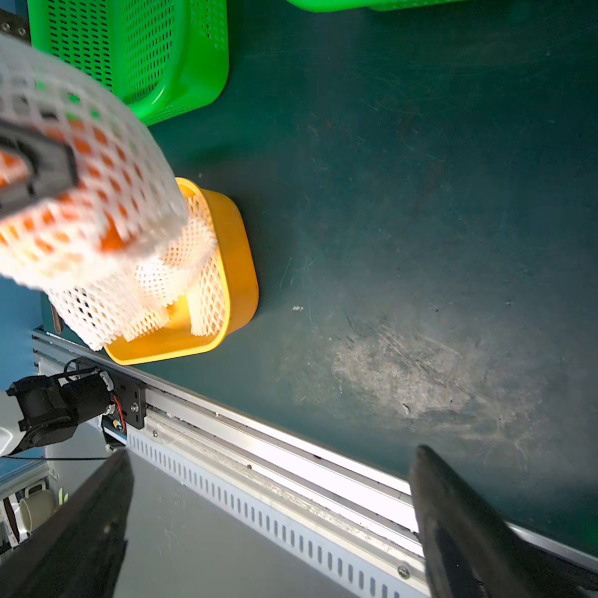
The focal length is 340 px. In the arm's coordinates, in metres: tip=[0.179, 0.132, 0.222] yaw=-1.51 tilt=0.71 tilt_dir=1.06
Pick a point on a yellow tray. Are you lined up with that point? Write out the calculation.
Yellow tray: pixel (231, 232)
Going straight down, the gripper lands at: (426, 326)
Error right in the picture ≈ -0.178 m
Error up in the picture ≈ 0.071 m
Picture right, in the arm's axes = (cos(yaw), sin(yaw)) = (cos(-1.51), sin(-1.51)) = (0.061, -0.998)
Picture up, in the arm's axes = (-sin(yaw), cos(yaw)) = (0.998, 0.061)
Move = error right × picture right + error up × picture up = -0.178 × (0.061, -0.998) + 0.071 × (0.998, 0.061) = (0.060, 0.182) m
New position = tip + move = (0.179, 0.132) + (0.060, 0.182) = (0.239, 0.314) m
Distance to move = √(0.060² + 0.182²) = 0.192 m
Lined up (within 0.02 m)? 0.192 ≥ 0.02, so no
